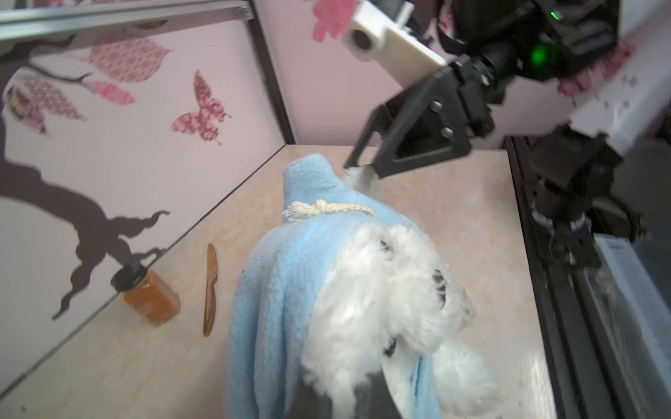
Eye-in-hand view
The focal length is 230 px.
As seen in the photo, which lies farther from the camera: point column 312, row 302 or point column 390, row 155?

point column 390, row 155

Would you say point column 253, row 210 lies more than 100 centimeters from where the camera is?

No

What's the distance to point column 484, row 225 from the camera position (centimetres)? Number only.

44.2

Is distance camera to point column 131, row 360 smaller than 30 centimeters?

No

